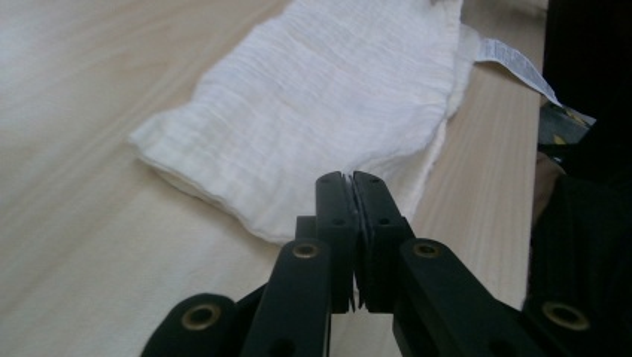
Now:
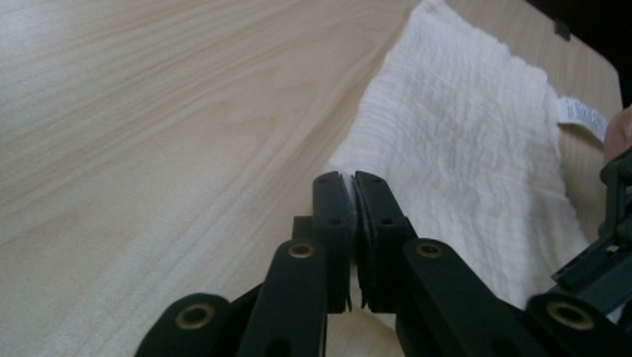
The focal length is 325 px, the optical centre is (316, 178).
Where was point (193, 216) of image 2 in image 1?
[91, 134]
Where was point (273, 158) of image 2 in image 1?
[164, 91]
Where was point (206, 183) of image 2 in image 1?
[103, 112]
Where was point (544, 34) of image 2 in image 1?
out of view
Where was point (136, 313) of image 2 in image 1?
[43, 197]
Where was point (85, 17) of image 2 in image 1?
out of view
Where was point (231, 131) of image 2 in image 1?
[127, 75]
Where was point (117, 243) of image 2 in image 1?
[28, 154]
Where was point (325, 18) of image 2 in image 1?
out of view
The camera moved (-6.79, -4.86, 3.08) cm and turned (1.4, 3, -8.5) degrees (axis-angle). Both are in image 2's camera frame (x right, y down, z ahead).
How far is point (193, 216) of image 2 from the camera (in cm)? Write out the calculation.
In image 1: (91, 134)
Lens distortion: small
Corrected for the turn = (91, 134) rotated by (-1.4, -3, 8.5) degrees = (75, 105)
Disparity in x = 75 - 193 = -118 px
Pixels from centre = 75 - 316 = -241 px
Depth = (focal length · move right - pixels from centre · move ahead) / disparity = (325 · (-6.79) - (-241) · 3.08) / (-118) = (-2206.75 - (-742.28)) / (-118) = -1464.47 / (-118) = 12.4 cm
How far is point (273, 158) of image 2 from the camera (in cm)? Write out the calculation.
In image 1: (164, 91)
Lens distortion: small
Corrected for the turn = (164, 91) rotated by (-1.4, -3, 8.5) degrees = (158, 74)
Disparity in x = 158 - 273 = -115 px
Pixels from centre = 158 - 316 = -158 px
Depth = (focal length · move right - pixels from centre · move ahead) / disparity = (325 · (-6.79) - (-158) · 3.08) / (-115) = (-2206.75 - (-486.64)) / (-115) = -1720.11 / (-115) = 15.0 cm
